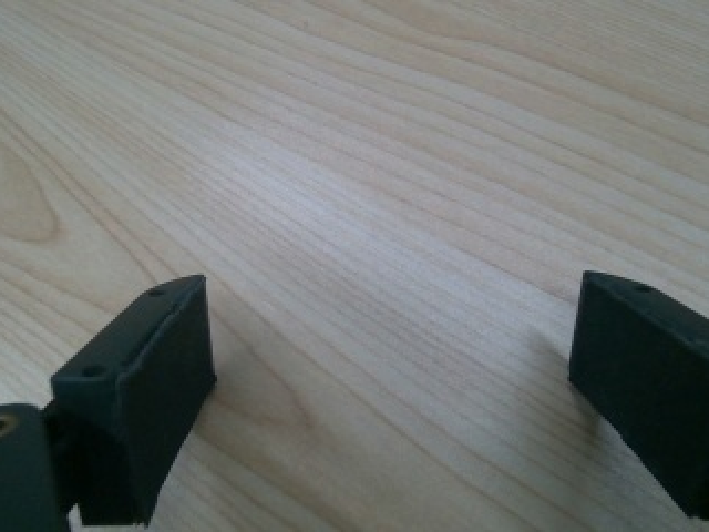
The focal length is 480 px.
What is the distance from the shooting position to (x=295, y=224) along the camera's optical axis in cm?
12.5

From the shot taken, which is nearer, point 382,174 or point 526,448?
point 526,448

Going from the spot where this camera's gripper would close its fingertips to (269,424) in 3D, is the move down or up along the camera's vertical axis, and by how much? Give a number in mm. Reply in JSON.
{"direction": "down", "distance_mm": 25}

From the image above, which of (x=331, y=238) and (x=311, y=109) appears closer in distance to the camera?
(x=331, y=238)

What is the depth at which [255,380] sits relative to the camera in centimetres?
10.5

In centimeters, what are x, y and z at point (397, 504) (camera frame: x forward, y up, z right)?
(9.3, -4.6, 0.8)

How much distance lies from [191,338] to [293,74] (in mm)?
103

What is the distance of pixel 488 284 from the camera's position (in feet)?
0.382

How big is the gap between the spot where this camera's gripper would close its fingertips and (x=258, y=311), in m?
0.030

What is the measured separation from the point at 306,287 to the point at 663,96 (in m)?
0.125

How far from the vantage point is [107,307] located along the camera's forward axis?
0.113m

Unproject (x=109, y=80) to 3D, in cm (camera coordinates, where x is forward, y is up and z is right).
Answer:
(15.2, 5.9, -7.8)

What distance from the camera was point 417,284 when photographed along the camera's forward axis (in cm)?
11.6

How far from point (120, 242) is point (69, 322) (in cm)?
2.3

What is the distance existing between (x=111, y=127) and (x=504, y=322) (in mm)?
124

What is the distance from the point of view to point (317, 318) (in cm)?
11.2

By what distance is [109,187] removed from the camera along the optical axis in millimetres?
131

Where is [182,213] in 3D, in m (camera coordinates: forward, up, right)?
(0.126, 0.014, -0.045)

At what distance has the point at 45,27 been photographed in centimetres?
16.5

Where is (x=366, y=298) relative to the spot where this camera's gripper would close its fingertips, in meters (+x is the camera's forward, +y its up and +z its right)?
(0.002, 0.001, -0.005)

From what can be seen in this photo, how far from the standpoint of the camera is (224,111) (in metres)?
0.145

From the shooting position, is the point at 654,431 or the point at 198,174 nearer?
the point at 654,431

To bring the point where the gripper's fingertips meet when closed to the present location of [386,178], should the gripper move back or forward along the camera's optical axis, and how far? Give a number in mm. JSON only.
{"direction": "forward", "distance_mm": 20}

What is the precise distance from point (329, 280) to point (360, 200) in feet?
0.083

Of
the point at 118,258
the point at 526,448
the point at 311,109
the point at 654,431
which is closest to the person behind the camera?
the point at 654,431

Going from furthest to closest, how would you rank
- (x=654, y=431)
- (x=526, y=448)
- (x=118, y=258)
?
(x=118, y=258) → (x=526, y=448) → (x=654, y=431)
